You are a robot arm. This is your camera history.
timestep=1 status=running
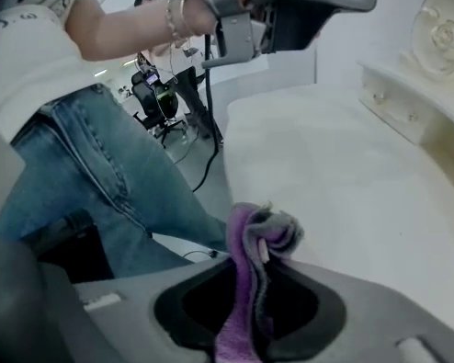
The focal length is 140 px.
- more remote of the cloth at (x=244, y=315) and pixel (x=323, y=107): pixel (x=323, y=107)
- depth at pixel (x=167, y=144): 216.1 cm
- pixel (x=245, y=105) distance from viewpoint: 32.1 cm
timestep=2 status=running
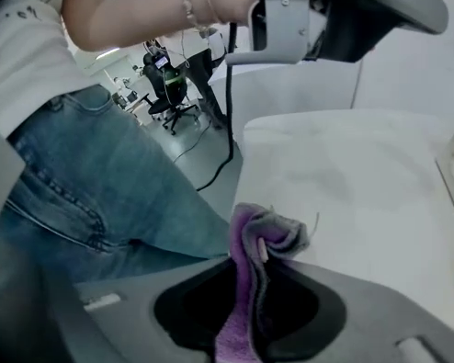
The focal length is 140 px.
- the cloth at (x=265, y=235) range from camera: 9.4 cm
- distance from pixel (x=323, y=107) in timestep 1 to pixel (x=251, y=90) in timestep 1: 53.5 cm
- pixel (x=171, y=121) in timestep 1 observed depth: 244.3 cm
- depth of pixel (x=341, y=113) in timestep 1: 19.3 cm
